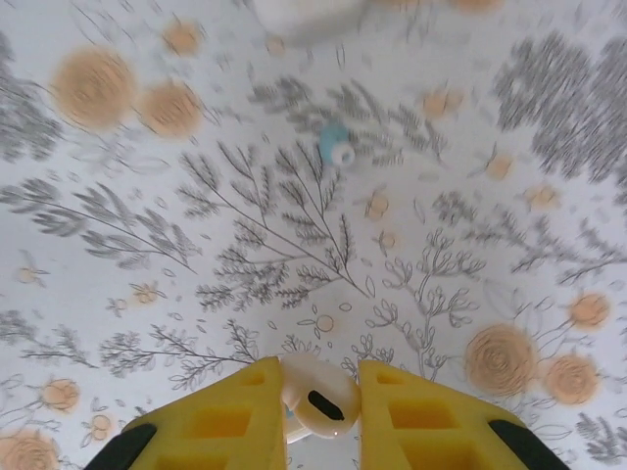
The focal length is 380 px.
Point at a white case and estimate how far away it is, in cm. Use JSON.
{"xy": [304, 22], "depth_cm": 19.7}
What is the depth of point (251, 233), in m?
0.202
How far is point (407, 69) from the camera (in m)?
0.202
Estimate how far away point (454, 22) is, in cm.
20.2
